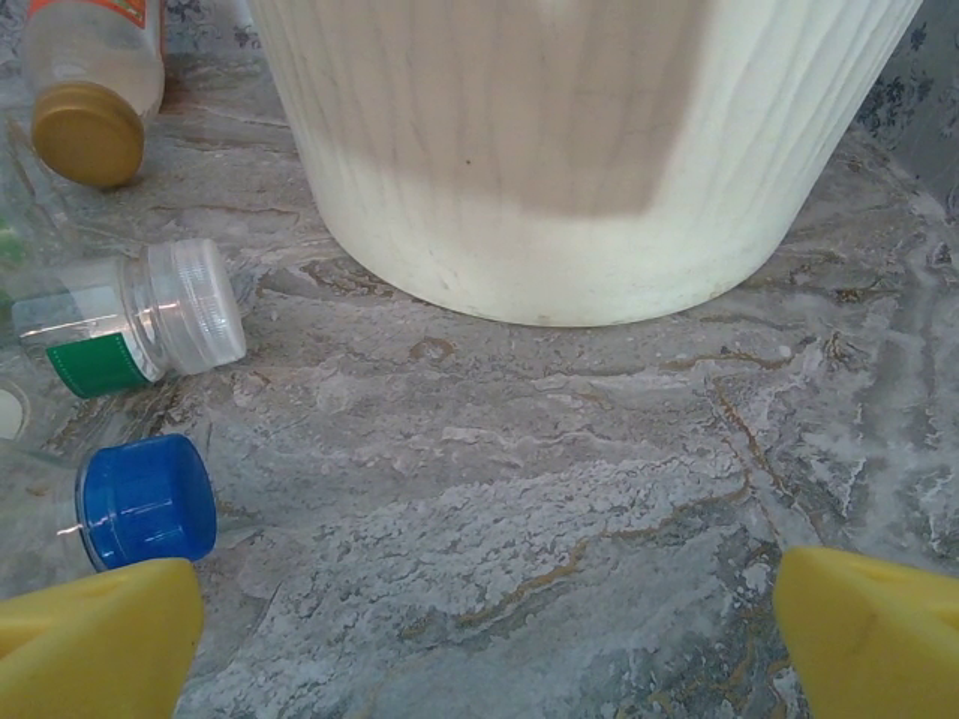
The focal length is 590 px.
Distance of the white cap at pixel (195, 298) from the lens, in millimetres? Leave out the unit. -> 166
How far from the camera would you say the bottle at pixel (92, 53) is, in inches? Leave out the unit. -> 10.7
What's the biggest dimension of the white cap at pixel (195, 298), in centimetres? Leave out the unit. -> 3.9
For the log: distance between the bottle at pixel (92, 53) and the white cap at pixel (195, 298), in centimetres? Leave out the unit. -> 19.2
